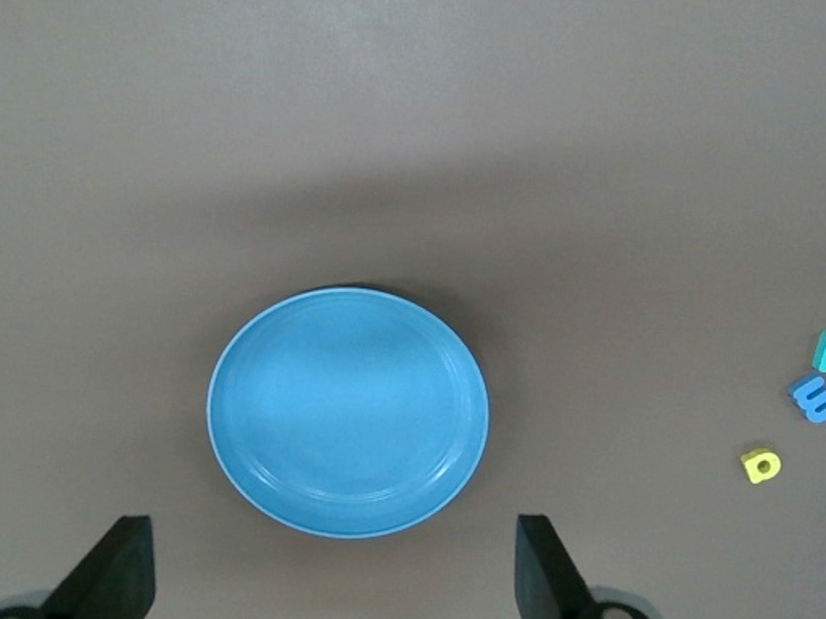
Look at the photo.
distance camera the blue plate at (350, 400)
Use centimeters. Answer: It's 45.5 centimeters away.
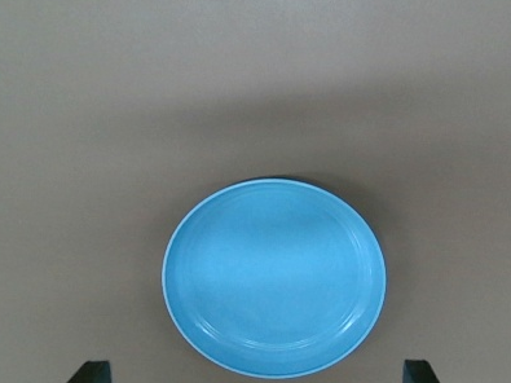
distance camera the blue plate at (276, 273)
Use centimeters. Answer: It's 46.2 centimeters away.
